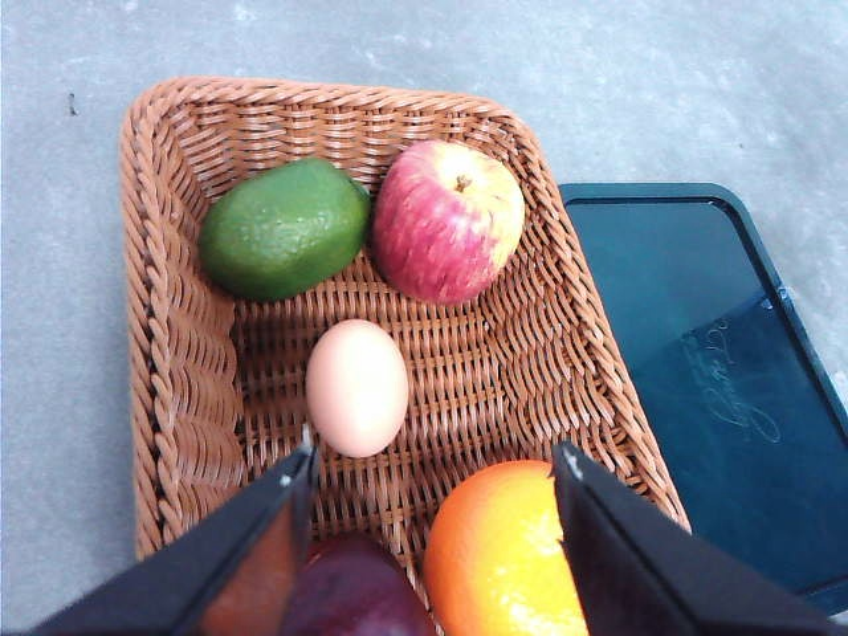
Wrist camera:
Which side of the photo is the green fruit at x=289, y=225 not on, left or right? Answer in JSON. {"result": "right"}
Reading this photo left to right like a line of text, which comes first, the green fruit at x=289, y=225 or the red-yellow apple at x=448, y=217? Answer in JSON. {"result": "the green fruit"}
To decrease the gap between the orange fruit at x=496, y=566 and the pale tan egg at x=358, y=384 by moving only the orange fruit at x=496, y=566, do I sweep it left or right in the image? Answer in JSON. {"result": "left"}
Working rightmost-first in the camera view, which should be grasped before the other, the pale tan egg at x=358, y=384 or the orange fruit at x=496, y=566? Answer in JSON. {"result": "the orange fruit"}
